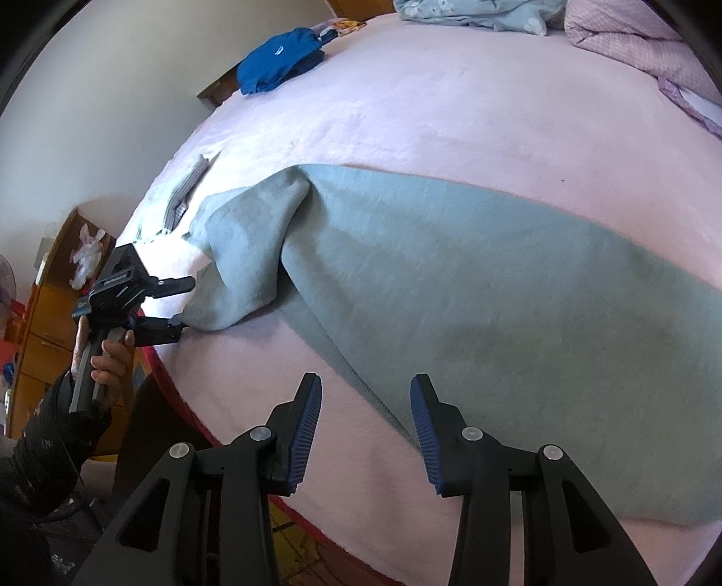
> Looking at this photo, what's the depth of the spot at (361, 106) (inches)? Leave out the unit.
12.5
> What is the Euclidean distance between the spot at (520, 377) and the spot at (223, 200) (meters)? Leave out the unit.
0.414
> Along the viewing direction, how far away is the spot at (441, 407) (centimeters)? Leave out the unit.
9.4
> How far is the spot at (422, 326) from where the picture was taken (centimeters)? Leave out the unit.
17.1
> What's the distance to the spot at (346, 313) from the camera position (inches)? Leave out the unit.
7.7
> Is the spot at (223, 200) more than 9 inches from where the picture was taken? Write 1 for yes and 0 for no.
1
